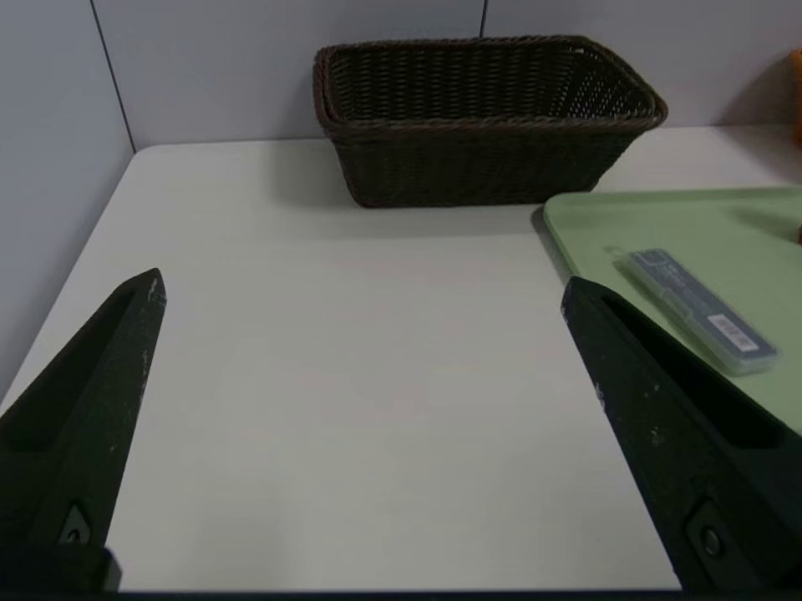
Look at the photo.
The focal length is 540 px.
Operator: How far does the grey case extend at its longest?
Robot: Taking its longest dimension, the grey case measures about 12.4 centimetres.
Operator: Next: the green tray or the grey case, which is closer to the camera?
Robot: Comparing the green tray with the grey case, the nearer to the camera is the grey case.
Operator: How far does the grey case at (701, 310) sit from the green tray at (631, 222)?
Robot: Going straight from the green tray to the grey case covers 13.3 centimetres.
